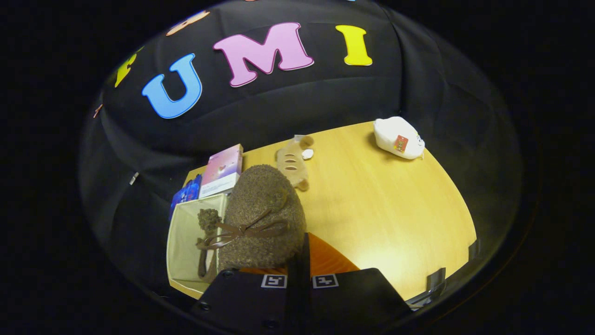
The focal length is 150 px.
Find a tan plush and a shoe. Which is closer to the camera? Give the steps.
Tan plush: at (293, 163), depth ≈ 46.4 cm
Shoe: at (262, 218), depth ≈ 11.7 cm
Comparison: 11.7 < 46.4
Closer: shoe
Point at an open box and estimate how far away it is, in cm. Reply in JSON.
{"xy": [186, 242], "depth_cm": 29.3}
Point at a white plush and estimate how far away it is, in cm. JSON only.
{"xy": [399, 137], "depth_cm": 37.4}
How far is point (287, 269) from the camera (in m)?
0.078
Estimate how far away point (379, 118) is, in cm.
74.4
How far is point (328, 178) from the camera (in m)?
0.473
